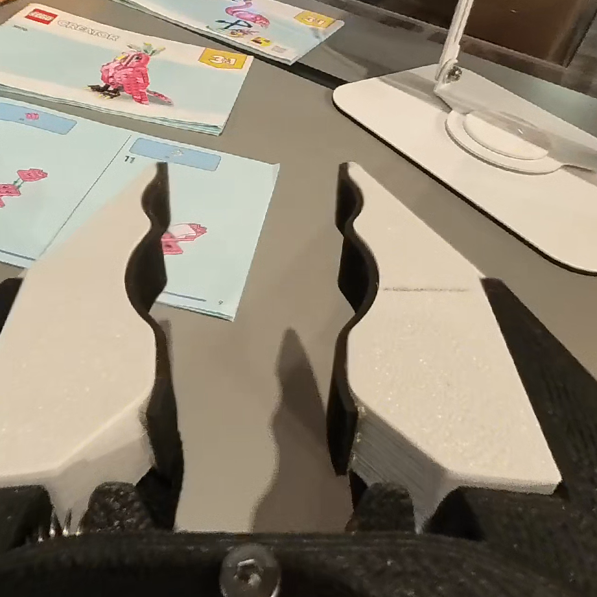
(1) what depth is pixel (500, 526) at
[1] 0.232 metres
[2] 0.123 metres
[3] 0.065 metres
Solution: 3
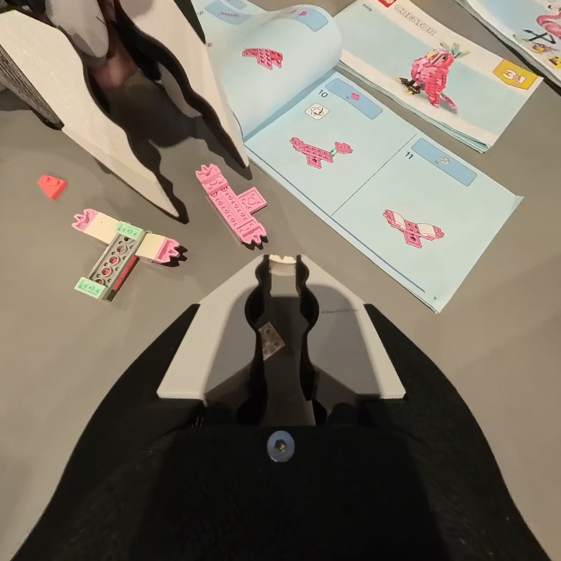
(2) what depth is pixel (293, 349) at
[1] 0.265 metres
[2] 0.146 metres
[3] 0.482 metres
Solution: 2
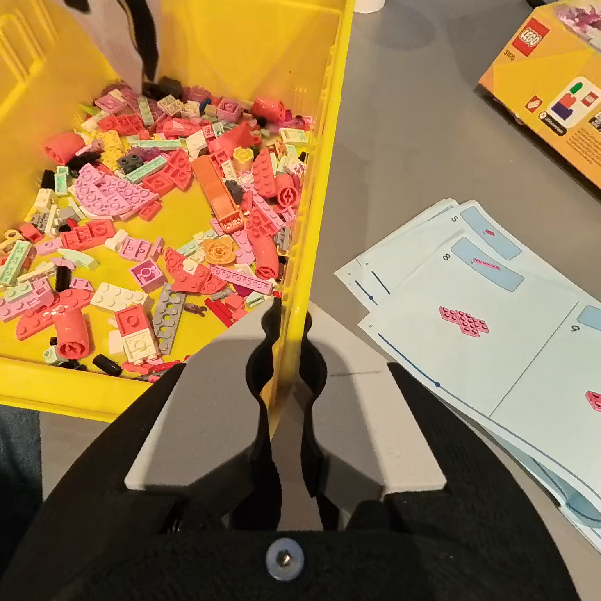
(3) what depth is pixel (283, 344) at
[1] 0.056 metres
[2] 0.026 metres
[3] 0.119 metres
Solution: 3
